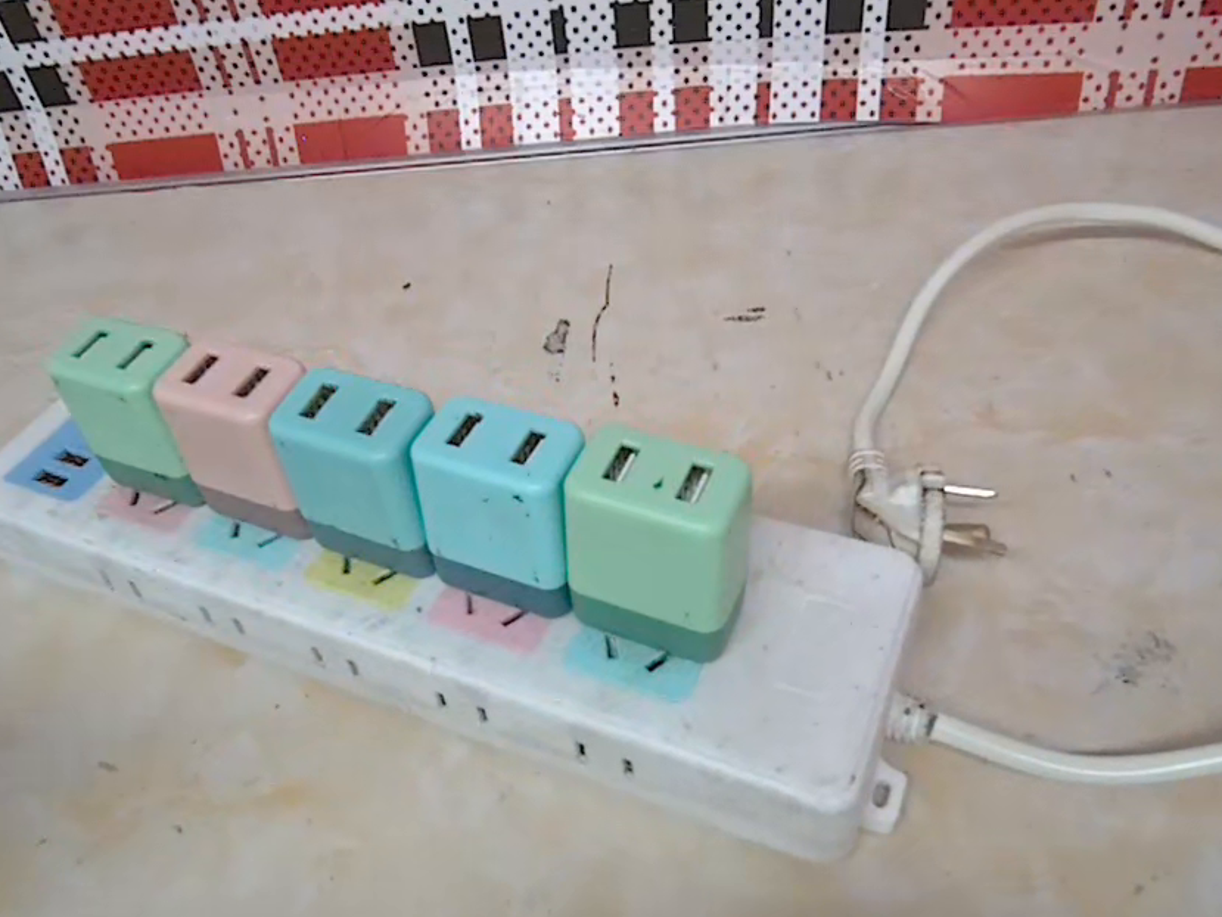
From the image, the width of the mint green plug at x=658, y=497 is estimated at 1.7in.
